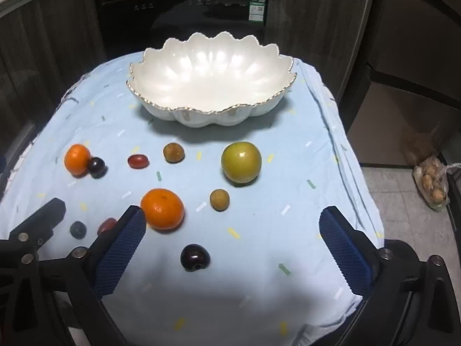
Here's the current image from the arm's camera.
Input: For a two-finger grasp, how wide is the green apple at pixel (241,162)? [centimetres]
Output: 4.5cm
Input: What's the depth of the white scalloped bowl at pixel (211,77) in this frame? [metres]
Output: 0.418m
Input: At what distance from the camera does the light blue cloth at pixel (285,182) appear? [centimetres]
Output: 25.9cm
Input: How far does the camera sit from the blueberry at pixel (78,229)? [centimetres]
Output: 18.9cm
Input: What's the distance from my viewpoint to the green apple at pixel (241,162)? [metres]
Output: 0.234m
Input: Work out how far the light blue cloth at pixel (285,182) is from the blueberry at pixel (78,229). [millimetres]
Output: 260mm
